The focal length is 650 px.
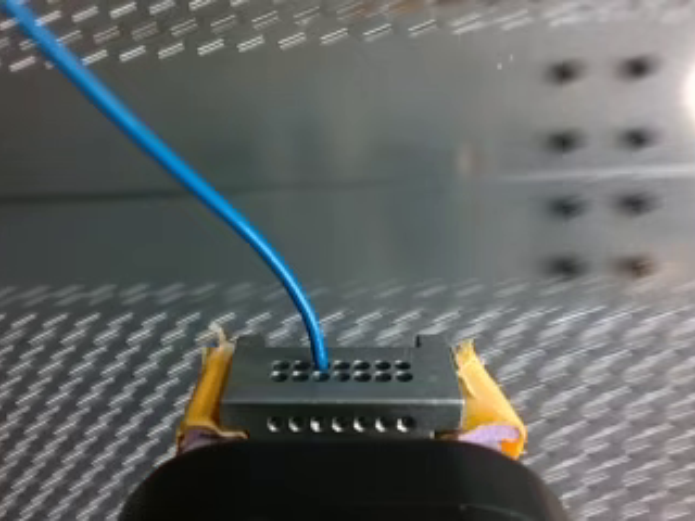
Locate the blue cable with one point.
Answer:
[194, 179]

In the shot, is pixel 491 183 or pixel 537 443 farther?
pixel 537 443

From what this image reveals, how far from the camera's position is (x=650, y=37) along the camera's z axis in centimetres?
28.3

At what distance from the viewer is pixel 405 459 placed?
80 mm

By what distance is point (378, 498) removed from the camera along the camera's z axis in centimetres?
7.4

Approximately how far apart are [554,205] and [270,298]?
0.149 m

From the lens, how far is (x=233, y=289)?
1.131 ft

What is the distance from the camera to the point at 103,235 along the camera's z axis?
0.347 meters

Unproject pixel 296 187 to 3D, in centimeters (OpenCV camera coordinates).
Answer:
(-2.5, -3.6, 32.4)

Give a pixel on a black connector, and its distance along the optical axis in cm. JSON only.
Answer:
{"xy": [342, 400], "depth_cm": 11.1}

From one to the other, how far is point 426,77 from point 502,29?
0.037 m

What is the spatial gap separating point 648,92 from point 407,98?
10.3 cm

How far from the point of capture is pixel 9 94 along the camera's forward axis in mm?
332

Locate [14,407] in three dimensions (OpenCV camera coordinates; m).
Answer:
(-0.201, 0.089, 0.389)

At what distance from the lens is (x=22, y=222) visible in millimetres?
352

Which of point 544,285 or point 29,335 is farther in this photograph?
point 29,335

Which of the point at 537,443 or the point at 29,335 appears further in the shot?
the point at 29,335

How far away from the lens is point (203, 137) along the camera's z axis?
0.324 metres

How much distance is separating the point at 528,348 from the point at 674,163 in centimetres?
10.7
